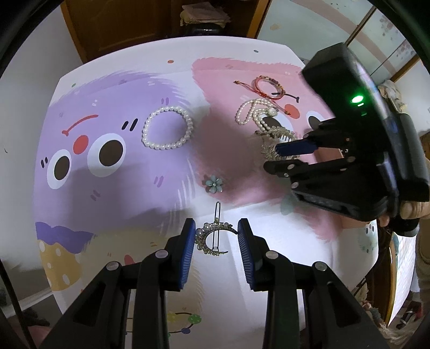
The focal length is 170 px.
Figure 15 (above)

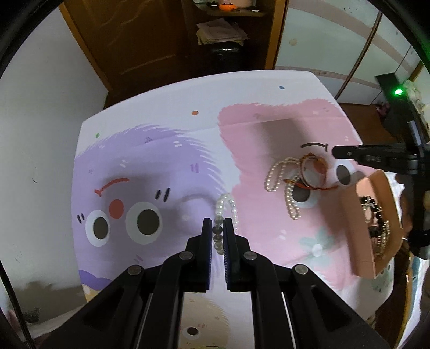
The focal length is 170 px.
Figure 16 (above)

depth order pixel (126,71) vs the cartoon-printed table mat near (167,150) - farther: pixel (126,71)
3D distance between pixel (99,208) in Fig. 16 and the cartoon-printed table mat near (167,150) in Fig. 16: 0.17 m
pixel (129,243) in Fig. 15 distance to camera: 0.17 m
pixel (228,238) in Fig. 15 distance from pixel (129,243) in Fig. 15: 0.12 m
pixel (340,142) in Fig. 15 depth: 0.13 m
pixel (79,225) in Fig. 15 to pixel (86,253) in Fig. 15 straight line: 0.04 m
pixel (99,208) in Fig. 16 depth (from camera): 0.25 m
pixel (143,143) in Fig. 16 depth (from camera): 0.28 m
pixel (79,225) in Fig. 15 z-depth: 0.17 m
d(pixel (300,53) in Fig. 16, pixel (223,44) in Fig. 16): 0.49 m
